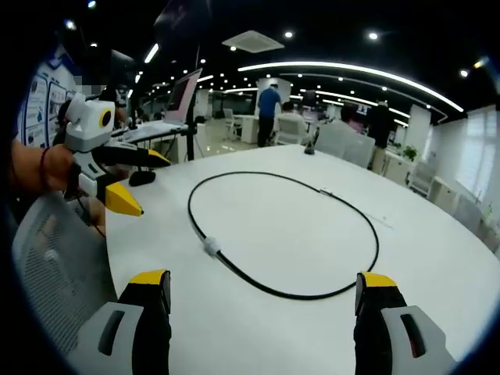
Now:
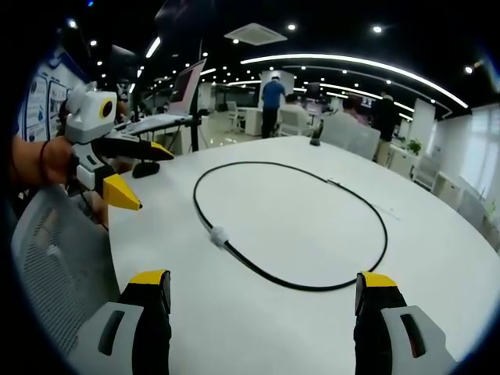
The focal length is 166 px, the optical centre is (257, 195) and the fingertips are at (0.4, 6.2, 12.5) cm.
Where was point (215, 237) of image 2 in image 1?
[208, 247]
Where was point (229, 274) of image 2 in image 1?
[221, 283]
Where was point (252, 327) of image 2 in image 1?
[245, 333]
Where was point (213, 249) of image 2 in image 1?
[206, 258]
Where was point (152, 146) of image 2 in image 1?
[149, 153]
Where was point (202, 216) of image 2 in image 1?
[196, 225]
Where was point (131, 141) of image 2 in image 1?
[129, 149]
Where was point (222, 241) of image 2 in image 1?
[214, 250]
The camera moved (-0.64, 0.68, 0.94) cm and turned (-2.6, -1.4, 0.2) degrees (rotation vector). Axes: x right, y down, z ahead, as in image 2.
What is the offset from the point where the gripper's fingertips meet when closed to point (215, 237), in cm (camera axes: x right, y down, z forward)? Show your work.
In image 1: (208, 247)
Lens distortion: small
Corrected for the turn = (208, 247) rotated by (2.6, 1.4, -0.2) degrees = (213, 239)
Disparity in x = 213 − 215 = -2 px, too small to triangulate
Depth by eye ≈ 25.7 cm
Right of the camera ≈ -6.8 cm
Down from the camera ≈ 6.9 cm
From the fingertips = (right, down, depth) − fingertips = (-6.8, 6.9, 25.7) − (0.4, 6.2, 12.5) = (-7.2, 0.7, 13.2) cm
Between the fingers? no
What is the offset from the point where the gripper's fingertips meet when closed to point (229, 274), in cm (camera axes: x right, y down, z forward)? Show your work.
In image 1: (221, 283)
Lens distortion: too large to triangulate
Depth by eye ≈ 21.4 cm
Right of the camera ≈ -4.0 cm
Down from the camera ≈ 11.3 cm
From the fingertips = (right, down, depth) − fingertips = (-4.0, 11.3, 21.4) − (0.4, 6.2, 12.5) = (-4.4, 5.1, 8.9) cm
Between the fingers? no
